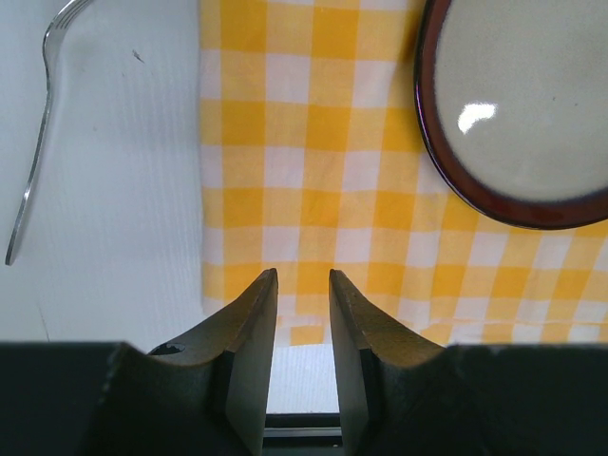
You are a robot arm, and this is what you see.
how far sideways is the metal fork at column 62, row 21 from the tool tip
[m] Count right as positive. -0.127
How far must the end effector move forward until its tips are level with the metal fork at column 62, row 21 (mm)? 129
